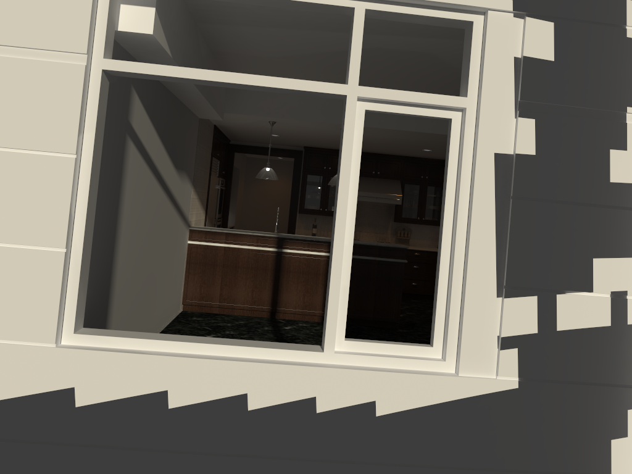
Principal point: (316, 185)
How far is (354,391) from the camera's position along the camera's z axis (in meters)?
3.15

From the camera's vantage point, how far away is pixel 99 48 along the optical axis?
125 inches

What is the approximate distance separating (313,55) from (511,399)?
3576mm

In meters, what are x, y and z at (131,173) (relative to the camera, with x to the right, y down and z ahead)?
(-1.45, -0.10, 4.30)

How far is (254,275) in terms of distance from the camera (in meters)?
7.04

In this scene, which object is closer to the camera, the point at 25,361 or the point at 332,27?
the point at 25,361

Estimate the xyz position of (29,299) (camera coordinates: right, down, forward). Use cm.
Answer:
(-160, 64, 305)

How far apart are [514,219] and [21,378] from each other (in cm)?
296

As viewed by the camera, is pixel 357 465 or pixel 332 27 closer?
pixel 357 465

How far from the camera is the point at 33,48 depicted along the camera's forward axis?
3097mm

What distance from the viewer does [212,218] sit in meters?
8.93

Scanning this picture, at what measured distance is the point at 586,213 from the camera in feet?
10.8

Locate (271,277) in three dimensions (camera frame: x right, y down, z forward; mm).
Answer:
(-579, 1189, 7049)

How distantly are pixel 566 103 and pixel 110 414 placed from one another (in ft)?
10.5

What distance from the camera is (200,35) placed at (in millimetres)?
5000

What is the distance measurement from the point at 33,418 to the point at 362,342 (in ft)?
6.24

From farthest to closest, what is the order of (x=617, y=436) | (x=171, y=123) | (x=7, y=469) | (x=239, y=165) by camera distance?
(x=239, y=165) > (x=171, y=123) > (x=617, y=436) > (x=7, y=469)

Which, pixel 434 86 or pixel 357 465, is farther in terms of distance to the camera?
pixel 434 86

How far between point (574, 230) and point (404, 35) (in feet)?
7.08

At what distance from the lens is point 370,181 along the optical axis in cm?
1008

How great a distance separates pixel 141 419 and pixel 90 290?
98 cm

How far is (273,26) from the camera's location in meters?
4.66

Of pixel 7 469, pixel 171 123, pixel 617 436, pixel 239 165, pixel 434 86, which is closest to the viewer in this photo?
pixel 7 469
